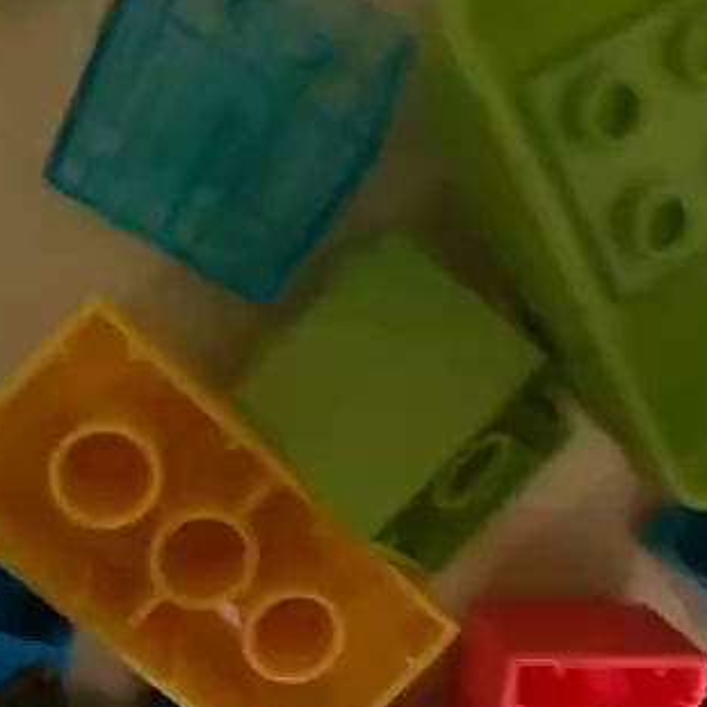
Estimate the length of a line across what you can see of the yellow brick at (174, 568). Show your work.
True span ≈ 3.2 cm
Opposite edges: (105, 646), (271, 459)
Apparent span = sqrt((271 - 105)^2 + (646 - 459)^2) = 250 px
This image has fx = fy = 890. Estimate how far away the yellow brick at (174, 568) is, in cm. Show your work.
Distance = focal length * true span / apparent span = 890 * 3.2 / 250 = 11.4 cm
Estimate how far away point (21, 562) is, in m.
0.110
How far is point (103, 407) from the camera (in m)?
0.113
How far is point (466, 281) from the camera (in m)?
0.138
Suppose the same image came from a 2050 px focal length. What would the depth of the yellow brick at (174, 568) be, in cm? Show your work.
Distance = focal length * true span / apparent span = 2050 * 3.2 / 250 = 26.2 cm
